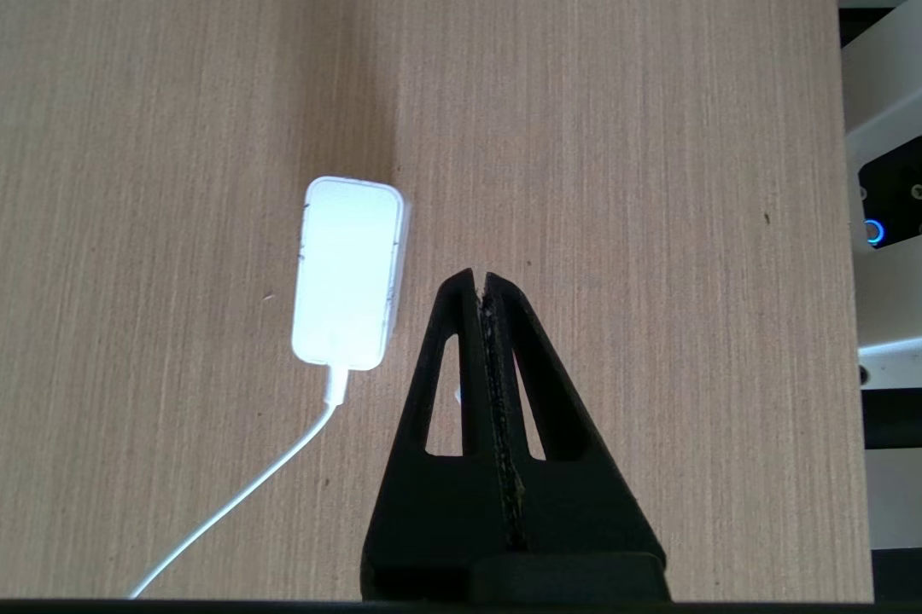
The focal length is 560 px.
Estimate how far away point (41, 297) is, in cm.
20.5
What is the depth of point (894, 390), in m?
0.29
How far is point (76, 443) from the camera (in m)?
0.20
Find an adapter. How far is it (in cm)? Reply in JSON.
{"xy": [349, 273], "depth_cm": 16.1}
